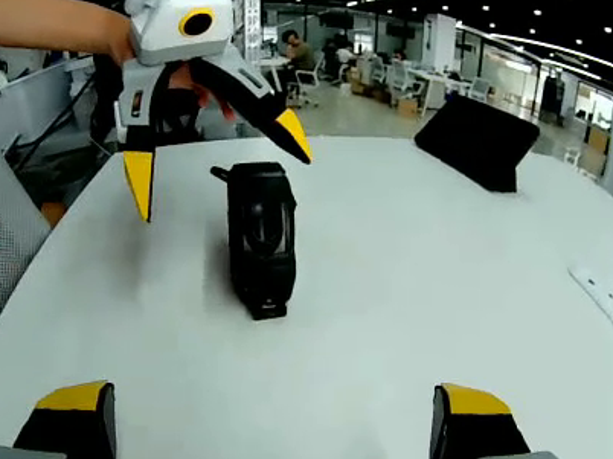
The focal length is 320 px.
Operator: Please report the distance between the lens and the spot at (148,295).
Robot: I'd estimate 22.7 cm.
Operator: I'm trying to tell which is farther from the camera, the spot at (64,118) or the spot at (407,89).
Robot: The spot at (407,89), I'd say.
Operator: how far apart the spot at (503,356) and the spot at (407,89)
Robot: About 480.9 cm, straight-line.
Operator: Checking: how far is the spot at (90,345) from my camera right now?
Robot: Around 17.4 cm.
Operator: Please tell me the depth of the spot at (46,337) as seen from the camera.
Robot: Looks like 16.9 cm.
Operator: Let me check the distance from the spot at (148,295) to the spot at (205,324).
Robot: Around 5.8 cm.
